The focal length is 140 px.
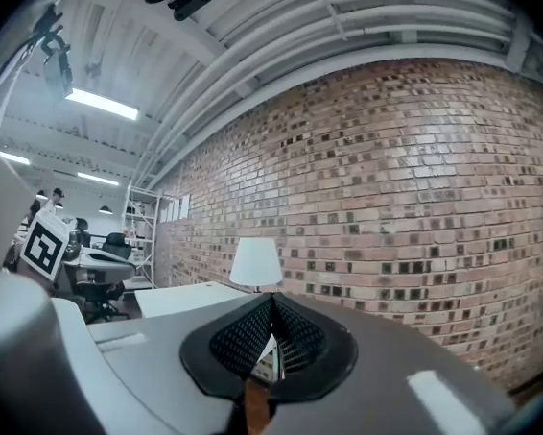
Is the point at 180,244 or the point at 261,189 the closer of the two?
the point at 261,189

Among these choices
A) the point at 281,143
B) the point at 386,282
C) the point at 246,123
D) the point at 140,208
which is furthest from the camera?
the point at 140,208

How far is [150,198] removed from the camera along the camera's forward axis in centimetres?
234.4

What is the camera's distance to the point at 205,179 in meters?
1.442

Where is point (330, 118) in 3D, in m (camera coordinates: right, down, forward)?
(0.368, -0.625, 0.776)

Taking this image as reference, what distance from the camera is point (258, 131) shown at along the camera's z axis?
3.656 feet

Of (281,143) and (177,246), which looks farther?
(177,246)

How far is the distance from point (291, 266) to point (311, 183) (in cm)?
47.4

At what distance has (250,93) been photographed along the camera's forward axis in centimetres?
131.4

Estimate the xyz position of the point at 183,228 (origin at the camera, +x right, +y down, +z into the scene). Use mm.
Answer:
(-1045, 120, 1567)

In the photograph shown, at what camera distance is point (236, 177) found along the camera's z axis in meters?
1.155

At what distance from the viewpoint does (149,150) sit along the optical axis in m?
1.985

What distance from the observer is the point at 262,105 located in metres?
1.164

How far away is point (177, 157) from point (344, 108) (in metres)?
2.566

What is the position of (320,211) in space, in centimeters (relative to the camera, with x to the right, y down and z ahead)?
(25.7, -3.1, 72.9)

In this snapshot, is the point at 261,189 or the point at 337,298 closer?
the point at 337,298

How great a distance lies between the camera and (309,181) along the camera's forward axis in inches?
31.25

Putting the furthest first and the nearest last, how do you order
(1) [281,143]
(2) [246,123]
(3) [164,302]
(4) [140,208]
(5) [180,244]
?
1. (4) [140,208]
2. (5) [180,244]
3. (2) [246,123]
4. (1) [281,143]
5. (3) [164,302]

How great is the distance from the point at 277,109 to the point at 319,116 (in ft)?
1.354

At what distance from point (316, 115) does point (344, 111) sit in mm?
190

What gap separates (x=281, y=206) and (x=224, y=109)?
162.2 cm

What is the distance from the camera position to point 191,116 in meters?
1.457

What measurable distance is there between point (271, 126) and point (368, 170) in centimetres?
79.8
